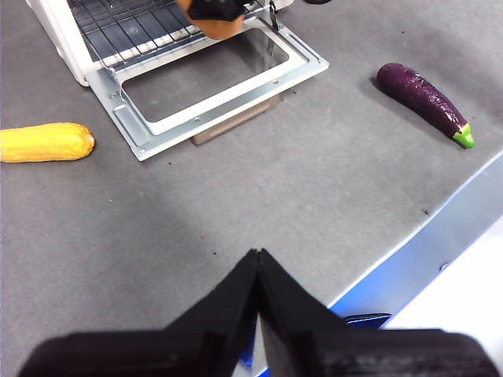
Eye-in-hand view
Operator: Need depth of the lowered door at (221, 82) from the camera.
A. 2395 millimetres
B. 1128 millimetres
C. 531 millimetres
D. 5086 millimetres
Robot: C. 531 millimetres
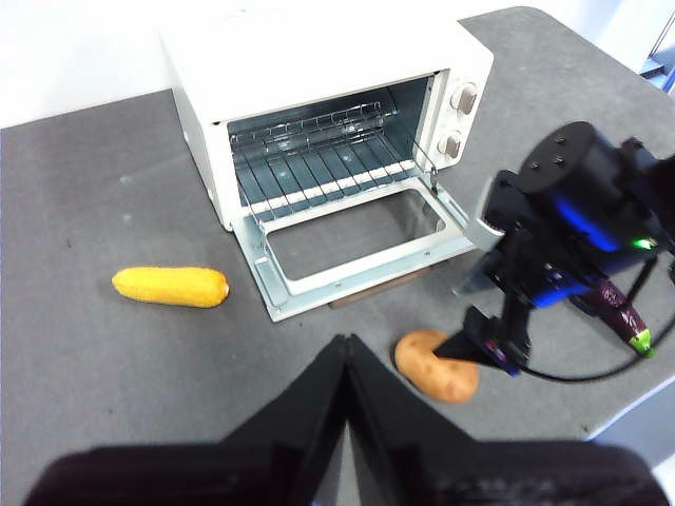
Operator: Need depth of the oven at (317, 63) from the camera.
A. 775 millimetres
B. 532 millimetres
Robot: B. 532 millimetres
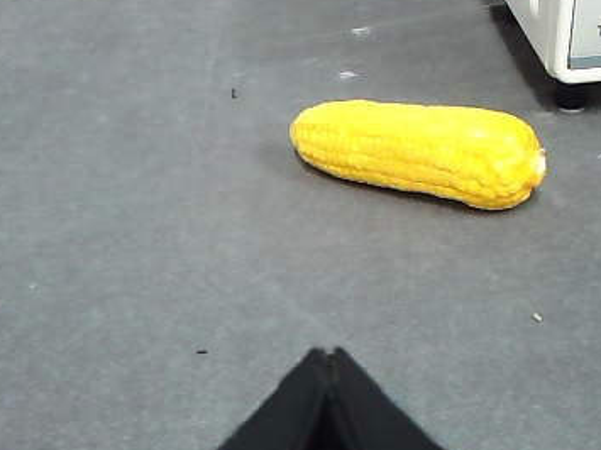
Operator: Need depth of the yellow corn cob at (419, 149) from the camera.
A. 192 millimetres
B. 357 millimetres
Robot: B. 357 millimetres
